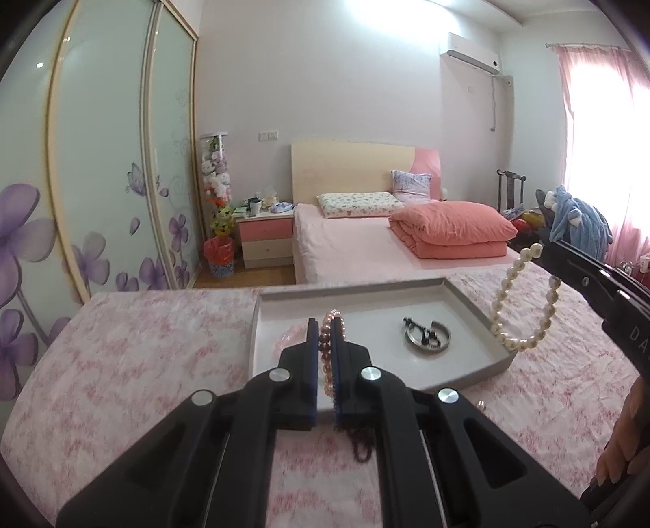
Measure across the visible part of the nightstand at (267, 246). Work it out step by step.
True size: about 47.2 cm
Endpoints: (264, 211), (269, 266)
Size in pixels = sqrt((269 - 264)^2 + (266 - 211)^2) = 55 px
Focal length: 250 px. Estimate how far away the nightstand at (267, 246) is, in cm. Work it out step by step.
Distance from the camera = focal length * true size / size in pixels = 250 * 47.2 / 55 = 214.5 cm
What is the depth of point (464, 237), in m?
1.190
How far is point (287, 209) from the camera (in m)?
2.049
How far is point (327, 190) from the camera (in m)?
2.194
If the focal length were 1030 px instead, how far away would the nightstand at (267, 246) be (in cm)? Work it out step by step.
Distance from the camera = focal length * true size / size in pixels = 1030 * 47.2 / 55 = 883.9 cm
